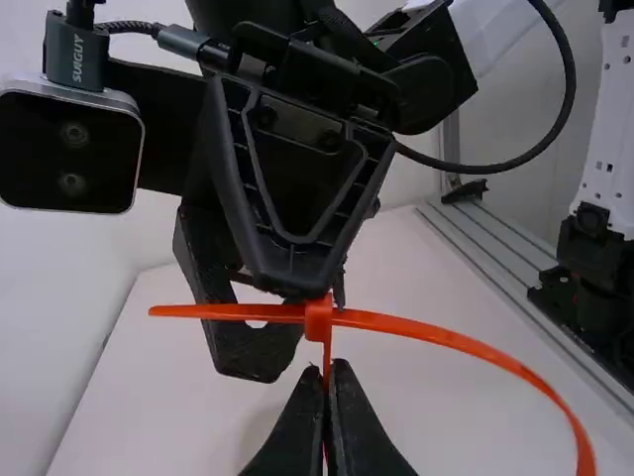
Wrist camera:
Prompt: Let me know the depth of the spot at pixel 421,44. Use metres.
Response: 0.217 metres.

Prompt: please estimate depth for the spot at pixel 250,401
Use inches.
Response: 20.7 inches.

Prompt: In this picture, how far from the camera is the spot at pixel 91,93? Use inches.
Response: 5.2 inches.

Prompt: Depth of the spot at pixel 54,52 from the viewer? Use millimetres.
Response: 125 millimetres.

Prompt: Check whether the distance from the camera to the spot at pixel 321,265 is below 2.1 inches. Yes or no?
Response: No.

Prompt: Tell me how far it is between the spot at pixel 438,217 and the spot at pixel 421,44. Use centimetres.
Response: 65.9 centimetres.

